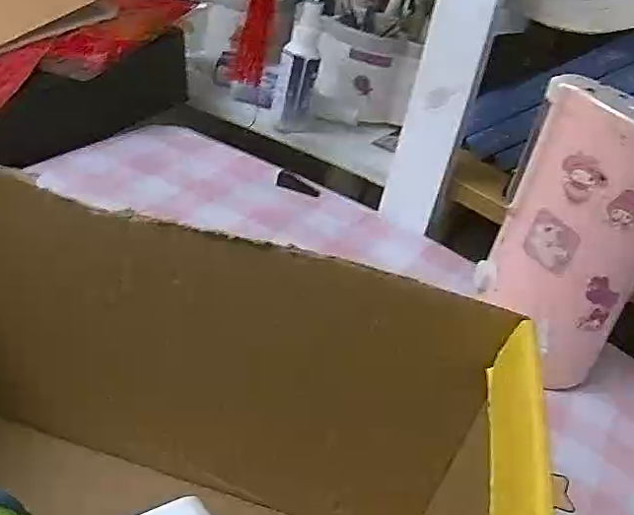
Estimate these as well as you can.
With pixel (51,297) as zero, what's the depth of pixel (476,235) in meters? Digits only.
0.314
In the actual world, pixel (51,297) is how far from pixel (106,32) in meters? Digits only.
0.386
Need depth of pixel (317,461) from the camera. (Unit: meters) Digits only.
0.265
